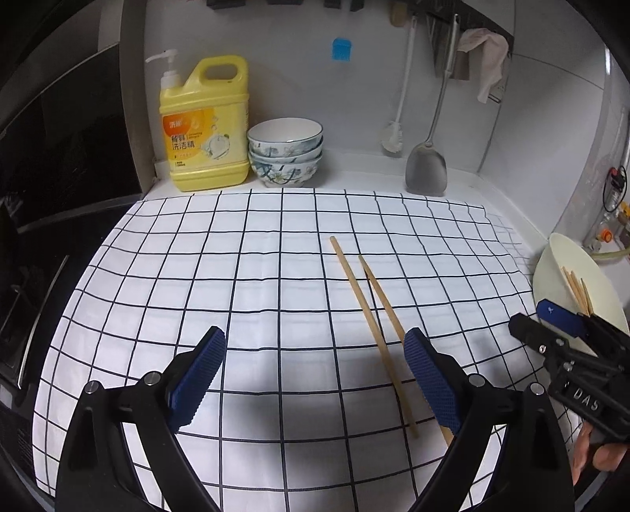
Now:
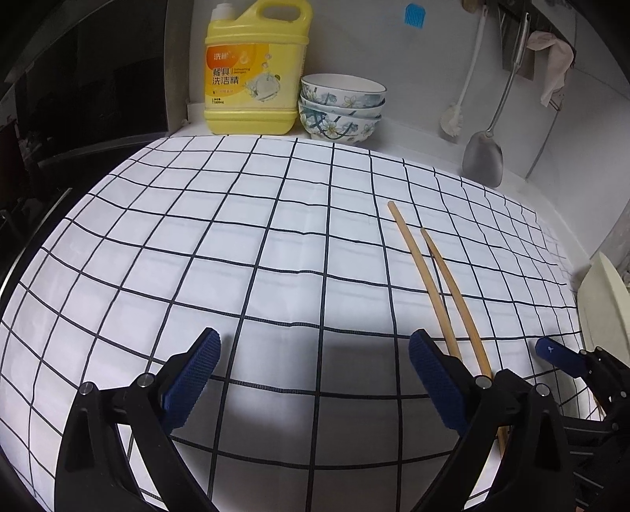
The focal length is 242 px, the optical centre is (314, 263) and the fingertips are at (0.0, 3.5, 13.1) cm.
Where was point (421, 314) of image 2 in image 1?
[357, 328]
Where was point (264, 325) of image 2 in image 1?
[241, 352]
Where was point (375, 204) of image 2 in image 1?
[318, 241]
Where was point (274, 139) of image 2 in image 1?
[232, 194]
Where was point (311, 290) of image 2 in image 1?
[270, 323]
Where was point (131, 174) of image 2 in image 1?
[120, 243]
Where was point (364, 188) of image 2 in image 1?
[310, 228]
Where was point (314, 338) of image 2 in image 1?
[275, 358]
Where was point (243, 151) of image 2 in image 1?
[208, 210]
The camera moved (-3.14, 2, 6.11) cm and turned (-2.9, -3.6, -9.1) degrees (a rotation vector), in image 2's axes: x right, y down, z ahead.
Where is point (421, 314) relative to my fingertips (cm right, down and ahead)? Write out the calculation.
Match in image 1: (357, 328)
Lens distortion: too large to triangulate
Estimated depth ≈ 15.4 cm
Right of the camera ≈ 7.4 cm
Down from the camera ≈ 3.6 cm
Offset = (right, down, depth) − fingertips = (7.4, 3.6, 15.4) − (0.0, 3.5, 13.1) = (7.4, 0.1, 2.3) cm
Would closing now pinch that exact spot? no
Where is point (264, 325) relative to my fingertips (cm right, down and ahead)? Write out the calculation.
Match in image 1: (241, 352)
Lens distortion: too large to triangulate
Estimated depth ≈ 13.3 cm
Right of the camera ≈ -2.9 cm
Down from the camera ≈ 3.5 cm
Offset = (right, down, depth) − fingertips = (-2.9, 3.5, 13.3) − (0.0, 3.5, 13.1) = (-2.9, 0.0, 0.2) cm
Would closing now pinch that exact spot? maybe
